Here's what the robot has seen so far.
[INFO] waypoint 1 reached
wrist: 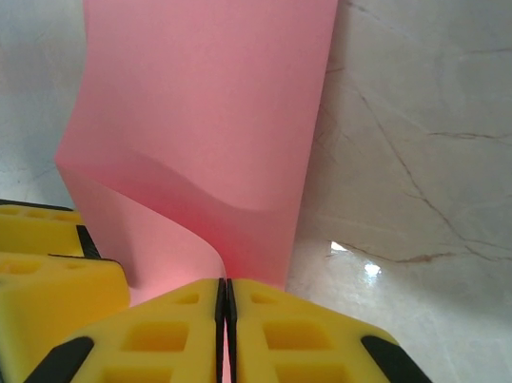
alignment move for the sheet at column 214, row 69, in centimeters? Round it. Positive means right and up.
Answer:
(0, 5)
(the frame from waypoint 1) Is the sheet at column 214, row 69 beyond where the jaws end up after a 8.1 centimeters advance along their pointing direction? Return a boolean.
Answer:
False
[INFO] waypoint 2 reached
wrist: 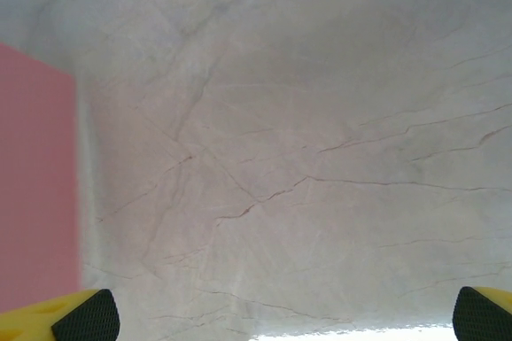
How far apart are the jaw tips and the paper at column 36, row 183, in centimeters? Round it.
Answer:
23
